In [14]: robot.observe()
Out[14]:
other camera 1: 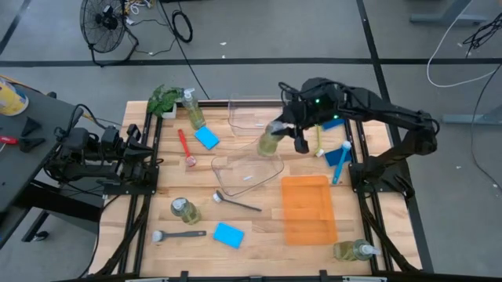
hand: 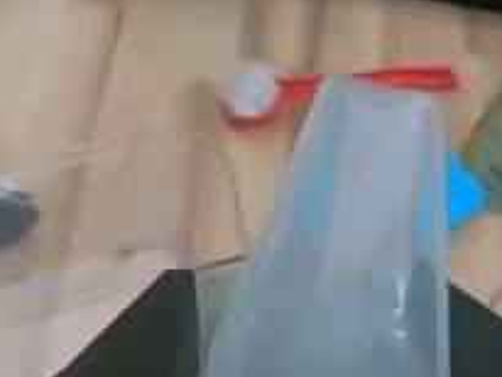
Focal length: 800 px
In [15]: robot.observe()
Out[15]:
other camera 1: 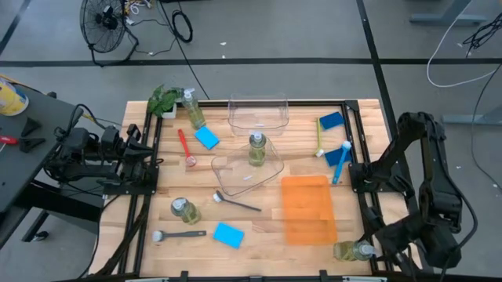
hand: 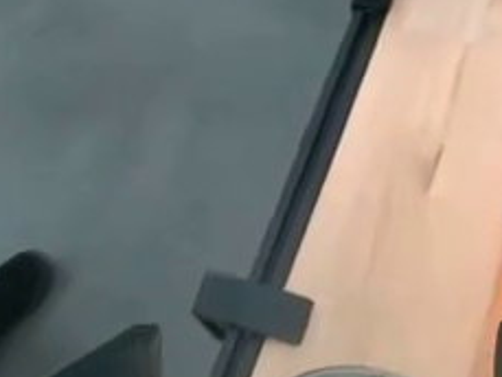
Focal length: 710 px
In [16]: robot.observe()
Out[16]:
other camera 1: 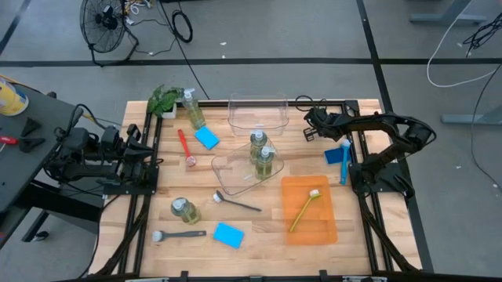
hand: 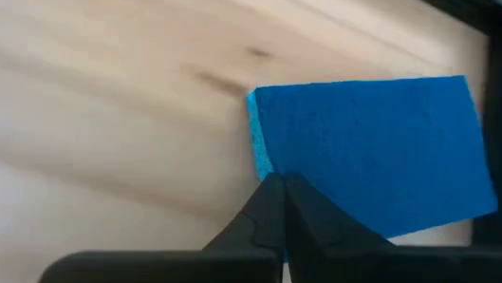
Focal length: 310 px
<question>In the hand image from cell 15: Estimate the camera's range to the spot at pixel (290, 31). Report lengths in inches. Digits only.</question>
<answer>61.2</answer>
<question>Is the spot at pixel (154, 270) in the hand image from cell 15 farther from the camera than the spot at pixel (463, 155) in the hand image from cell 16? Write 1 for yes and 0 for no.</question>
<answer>1</answer>
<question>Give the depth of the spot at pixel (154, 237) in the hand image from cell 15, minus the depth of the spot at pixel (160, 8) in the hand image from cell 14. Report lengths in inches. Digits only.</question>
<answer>30.3</answer>
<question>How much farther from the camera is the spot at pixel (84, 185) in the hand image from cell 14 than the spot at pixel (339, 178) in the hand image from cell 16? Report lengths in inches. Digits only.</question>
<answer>16.3</answer>
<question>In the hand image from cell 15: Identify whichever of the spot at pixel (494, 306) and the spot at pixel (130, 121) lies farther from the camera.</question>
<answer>spot at pixel (130, 121)</answer>
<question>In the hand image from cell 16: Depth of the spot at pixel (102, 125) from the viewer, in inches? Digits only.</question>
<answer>4.3</answer>
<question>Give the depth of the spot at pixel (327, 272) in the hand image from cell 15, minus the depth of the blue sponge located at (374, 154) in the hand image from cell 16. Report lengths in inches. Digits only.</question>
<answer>10.2</answer>
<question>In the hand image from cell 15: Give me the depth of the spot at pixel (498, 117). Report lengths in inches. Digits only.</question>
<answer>15.9</answer>
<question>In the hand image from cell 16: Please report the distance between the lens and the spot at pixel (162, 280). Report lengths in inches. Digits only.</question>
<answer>1.4</answer>
